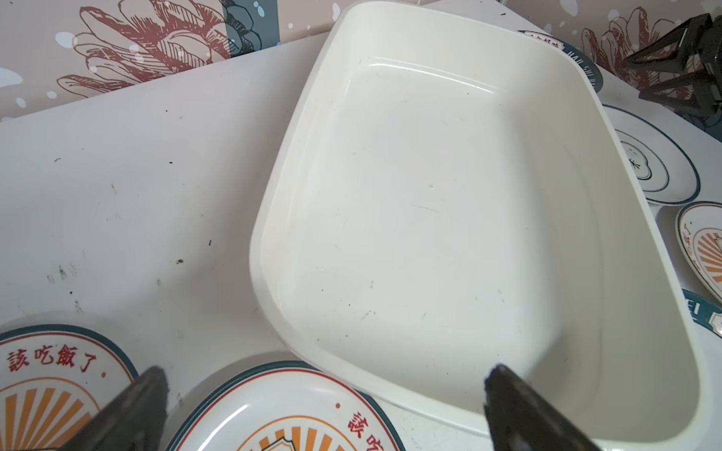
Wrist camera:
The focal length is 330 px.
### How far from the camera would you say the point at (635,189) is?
Approx. 0.334 meters.

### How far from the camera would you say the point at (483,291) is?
Approx. 0.342 meters.

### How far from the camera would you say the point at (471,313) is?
Approx. 0.327 meters.

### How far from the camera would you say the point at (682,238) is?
Approx. 0.434 meters.

